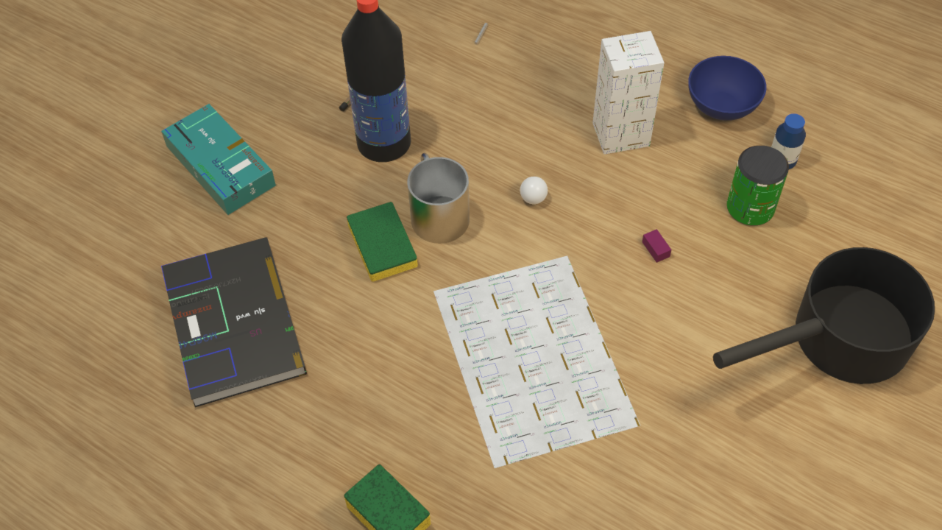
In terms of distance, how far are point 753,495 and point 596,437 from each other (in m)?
0.219

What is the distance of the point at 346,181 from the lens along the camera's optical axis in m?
1.849

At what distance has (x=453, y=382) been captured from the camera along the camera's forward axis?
64.72 inches

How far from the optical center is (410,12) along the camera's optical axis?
2.061 metres

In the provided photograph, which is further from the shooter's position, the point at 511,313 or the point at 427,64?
the point at 427,64

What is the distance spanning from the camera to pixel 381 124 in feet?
5.885

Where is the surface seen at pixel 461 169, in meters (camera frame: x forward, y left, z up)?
(1.743, 0.015, 0.142)

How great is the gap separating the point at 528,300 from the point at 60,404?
678 mm

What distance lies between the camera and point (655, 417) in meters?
1.609

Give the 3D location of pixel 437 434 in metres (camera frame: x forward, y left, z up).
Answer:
(1.599, 0.046, -0.232)

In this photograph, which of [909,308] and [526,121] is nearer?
[909,308]

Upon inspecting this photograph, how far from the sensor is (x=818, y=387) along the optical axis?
5.350 feet

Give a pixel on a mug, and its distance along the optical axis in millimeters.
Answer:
(437,189), 1810 millimeters

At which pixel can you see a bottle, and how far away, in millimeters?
(790, 138), 1793 millimeters

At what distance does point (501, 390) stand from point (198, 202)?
0.578 metres

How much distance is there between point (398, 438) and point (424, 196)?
0.406 m

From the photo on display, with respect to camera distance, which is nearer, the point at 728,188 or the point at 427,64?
the point at 728,188

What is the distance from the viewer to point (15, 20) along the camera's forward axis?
2063 millimetres

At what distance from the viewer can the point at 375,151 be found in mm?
1849
